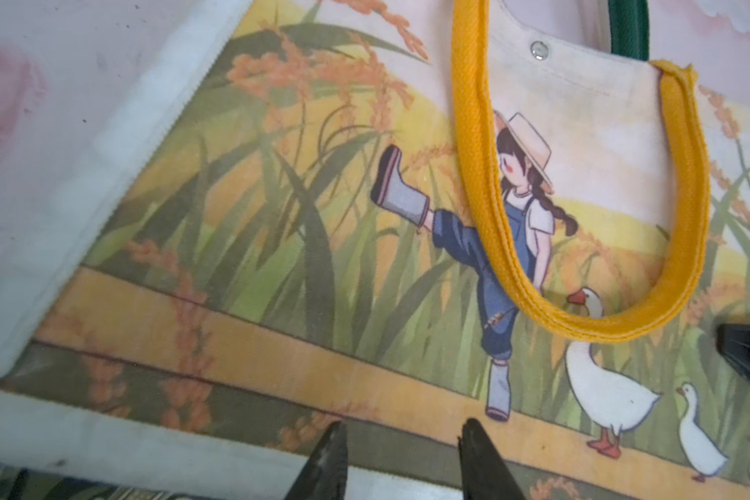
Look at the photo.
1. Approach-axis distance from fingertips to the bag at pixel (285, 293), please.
0.056m.
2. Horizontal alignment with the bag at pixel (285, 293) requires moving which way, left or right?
Left.
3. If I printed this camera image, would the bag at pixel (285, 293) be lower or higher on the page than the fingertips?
Higher.
